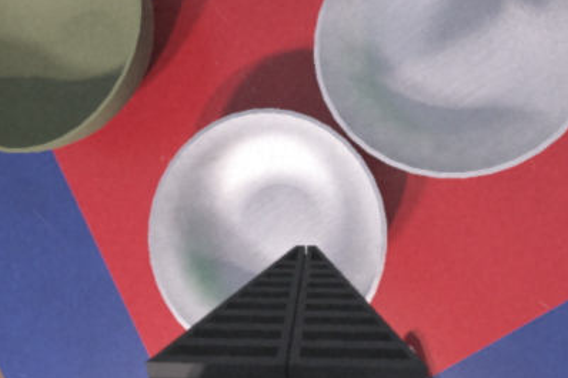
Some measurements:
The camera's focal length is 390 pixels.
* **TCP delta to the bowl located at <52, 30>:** Left by 230 mm / up by 94 mm / forward by 198 mm.
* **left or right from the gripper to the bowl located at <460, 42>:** Right.
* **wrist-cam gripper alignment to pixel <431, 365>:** Right by 77 mm / down by 112 mm.
